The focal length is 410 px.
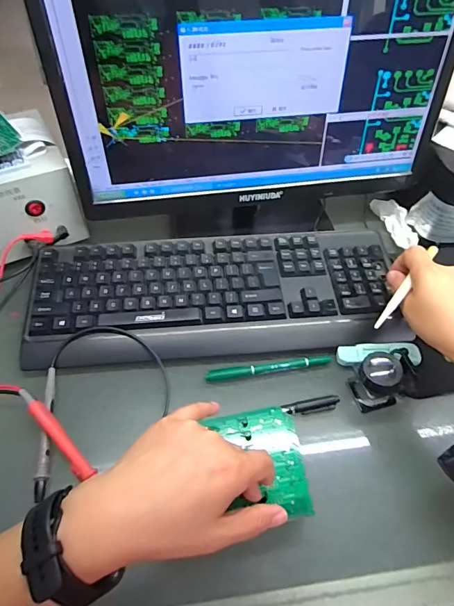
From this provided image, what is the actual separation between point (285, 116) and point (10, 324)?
0.400 metres

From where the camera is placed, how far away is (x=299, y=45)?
424mm

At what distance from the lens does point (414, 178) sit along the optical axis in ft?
1.822

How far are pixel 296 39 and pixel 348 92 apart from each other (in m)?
0.086

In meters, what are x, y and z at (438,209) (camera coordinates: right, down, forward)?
(0.280, -0.124, 0.542)

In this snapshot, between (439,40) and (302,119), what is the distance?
0.533 ft

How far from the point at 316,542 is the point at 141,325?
270 mm

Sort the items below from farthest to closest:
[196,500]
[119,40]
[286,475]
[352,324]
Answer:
1. [352,324]
2. [119,40]
3. [286,475]
4. [196,500]

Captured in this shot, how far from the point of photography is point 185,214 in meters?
0.602

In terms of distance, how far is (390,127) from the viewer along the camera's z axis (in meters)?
0.501

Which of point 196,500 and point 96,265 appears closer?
point 196,500

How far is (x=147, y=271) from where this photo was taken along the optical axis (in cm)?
49.1

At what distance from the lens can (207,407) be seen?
13.18 inches

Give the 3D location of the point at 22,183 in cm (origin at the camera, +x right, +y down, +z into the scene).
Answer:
(-23.5, -13.8, 47.0)

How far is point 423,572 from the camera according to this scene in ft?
1.127

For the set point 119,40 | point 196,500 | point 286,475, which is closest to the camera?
point 196,500

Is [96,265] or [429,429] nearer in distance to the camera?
[429,429]

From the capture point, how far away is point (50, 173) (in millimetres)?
478

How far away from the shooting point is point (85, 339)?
44.1 cm

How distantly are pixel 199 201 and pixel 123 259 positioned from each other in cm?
16.6

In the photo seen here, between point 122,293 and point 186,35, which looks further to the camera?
point 122,293

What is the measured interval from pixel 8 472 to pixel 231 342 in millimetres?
260

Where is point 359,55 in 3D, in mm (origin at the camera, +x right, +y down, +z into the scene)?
(143, -265, 439)
